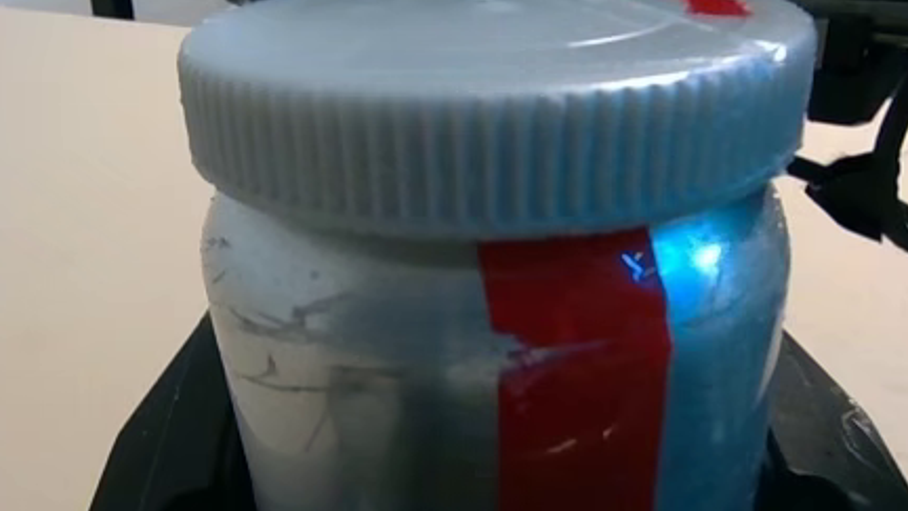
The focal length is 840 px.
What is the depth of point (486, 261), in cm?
6.5
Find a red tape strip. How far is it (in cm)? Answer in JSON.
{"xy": [581, 301], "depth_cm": 6.5}
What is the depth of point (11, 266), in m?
0.364
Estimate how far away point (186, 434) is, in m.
0.086
